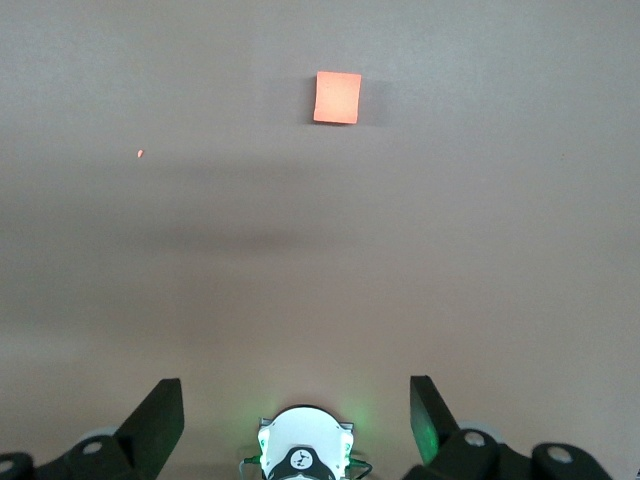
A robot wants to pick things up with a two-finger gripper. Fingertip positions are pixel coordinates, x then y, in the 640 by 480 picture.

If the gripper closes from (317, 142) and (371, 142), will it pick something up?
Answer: No

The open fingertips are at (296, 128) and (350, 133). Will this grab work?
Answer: No

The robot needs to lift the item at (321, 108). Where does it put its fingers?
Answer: [[309, 96], [364, 100]]

